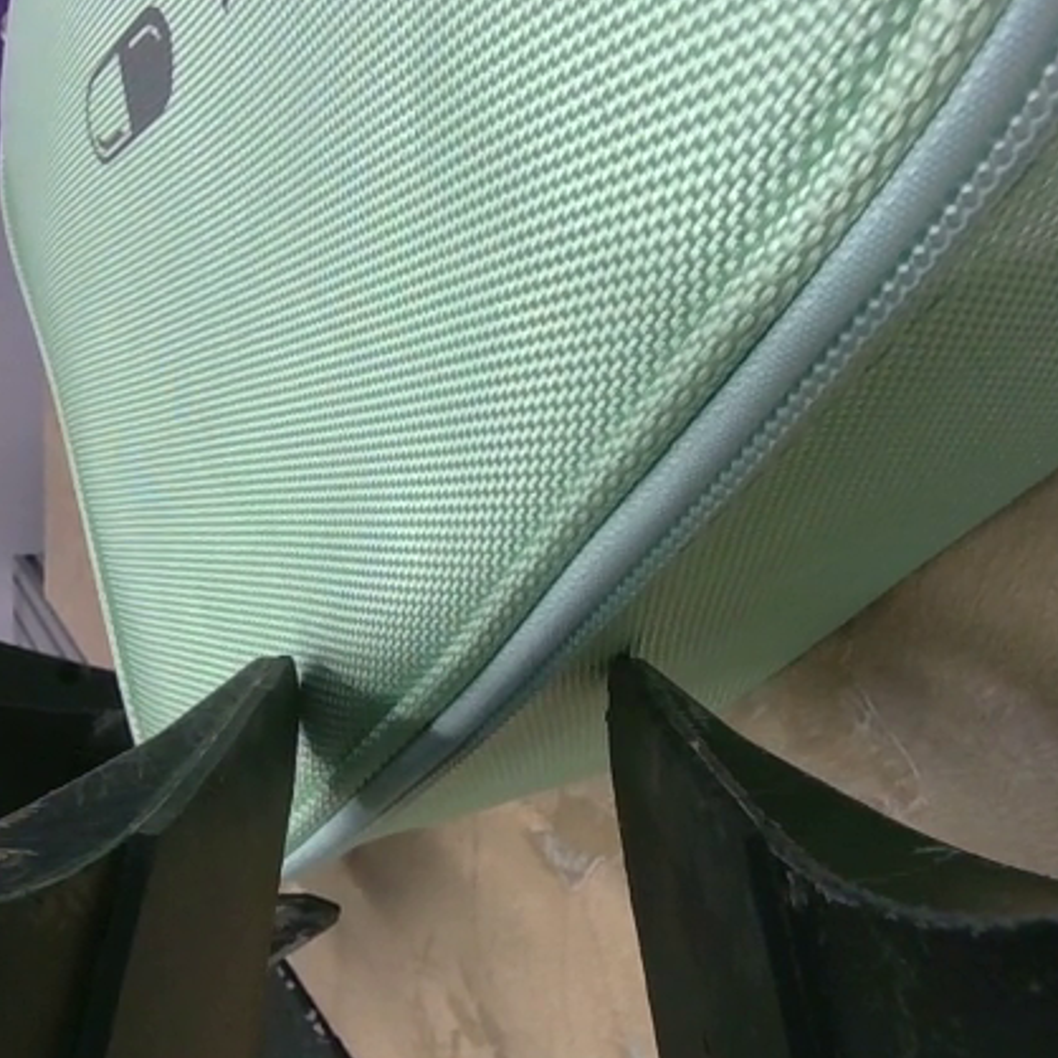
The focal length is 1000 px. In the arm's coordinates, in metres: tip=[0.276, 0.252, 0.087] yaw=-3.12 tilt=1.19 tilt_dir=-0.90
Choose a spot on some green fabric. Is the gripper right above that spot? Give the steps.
Green fabric: at (469, 203)
Going straight down, the gripper lands at: (454, 679)
Offset right in the image ≈ 0.029 m
Offset up in the image ≈ 0.060 m
Image right, in the arm's axes = (cos(yaw), sin(yaw)) = (cos(-3.12), sin(-3.12)) = (-1.000, -0.022)
Image up, in the arm's axes = (-sin(yaw), cos(yaw)) = (0.022, -1.000)
Move = offset right · image right + offset up · image up = 0.029 · (-1.000, -0.022) + 0.060 · (0.022, -1.000) = (-0.028, -0.061) m
Goal = tip + move = (0.276, 0.252) + (-0.028, -0.061) = (0.248, 0.191) m
Distance to move = √((-0.028)² + (-0.061)²) = 0.067 m
Lined up (within 0.02 m)? 0.067 ≥ 0.02, so no
